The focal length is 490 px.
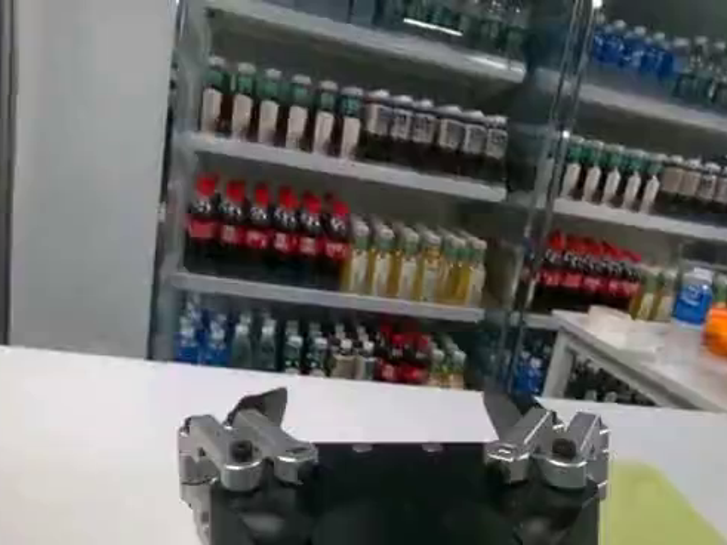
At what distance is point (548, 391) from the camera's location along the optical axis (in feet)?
4.45

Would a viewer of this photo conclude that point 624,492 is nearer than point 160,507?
No

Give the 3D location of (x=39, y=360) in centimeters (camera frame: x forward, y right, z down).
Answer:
(55.0, -37.1, 10.1)

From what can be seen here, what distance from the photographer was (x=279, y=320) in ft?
4.85

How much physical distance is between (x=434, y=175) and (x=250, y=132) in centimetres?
51.5

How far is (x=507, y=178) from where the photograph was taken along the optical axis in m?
1.44

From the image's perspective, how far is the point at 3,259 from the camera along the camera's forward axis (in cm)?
168.8

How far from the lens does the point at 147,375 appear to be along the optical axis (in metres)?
0.57

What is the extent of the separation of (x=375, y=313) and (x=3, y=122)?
139.2 centimetres

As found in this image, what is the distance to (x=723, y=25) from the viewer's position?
1.57 metres

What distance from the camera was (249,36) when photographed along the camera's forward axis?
143.2 centimetres

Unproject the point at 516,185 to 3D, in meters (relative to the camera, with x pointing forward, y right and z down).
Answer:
(1.394, 0.433, -0.246)

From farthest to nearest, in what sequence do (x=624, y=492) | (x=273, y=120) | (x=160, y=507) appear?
(x=273, y=120) → (x=624, y=492) → (x=160, y=507)

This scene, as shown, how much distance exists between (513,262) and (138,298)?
133.2cm

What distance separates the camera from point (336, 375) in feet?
4.56

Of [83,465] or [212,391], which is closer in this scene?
[83,465]

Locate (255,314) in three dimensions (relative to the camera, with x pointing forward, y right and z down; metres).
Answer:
(1.444, -0.320, 0.125)

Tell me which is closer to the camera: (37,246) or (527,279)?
(527,279)

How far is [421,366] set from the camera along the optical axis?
4.738 feet

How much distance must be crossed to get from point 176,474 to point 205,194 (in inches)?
38.84

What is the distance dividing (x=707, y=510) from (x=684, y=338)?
2.072 ft

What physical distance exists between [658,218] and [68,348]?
6.872 feet

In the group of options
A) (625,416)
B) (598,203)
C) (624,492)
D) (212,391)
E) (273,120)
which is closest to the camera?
(624,492)
